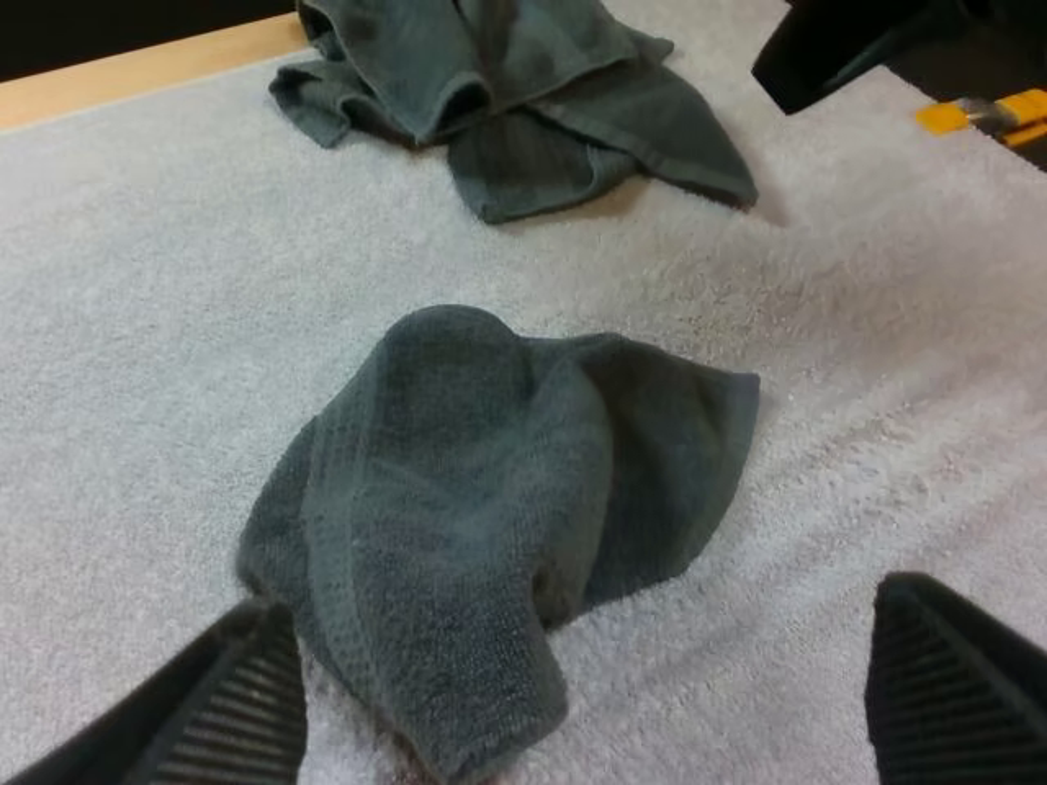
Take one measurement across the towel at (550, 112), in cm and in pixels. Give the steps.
Real span ≈ 26.8 cm
Endpoints: (285, 112), (712, 112)
Apparent span = 712 - 285 = 427 px
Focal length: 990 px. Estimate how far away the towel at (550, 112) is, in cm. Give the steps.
Depth = focal length · real span / apparent span = 990 · 26.8 / 427 = 62.1 cm
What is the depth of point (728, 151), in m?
0.62
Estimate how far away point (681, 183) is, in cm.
61.5
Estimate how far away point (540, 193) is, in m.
0.59
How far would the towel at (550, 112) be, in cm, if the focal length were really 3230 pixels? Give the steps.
Depth = focal length · real span / apparent span = 3230 · 26.8 / 427 = 202.7 cm
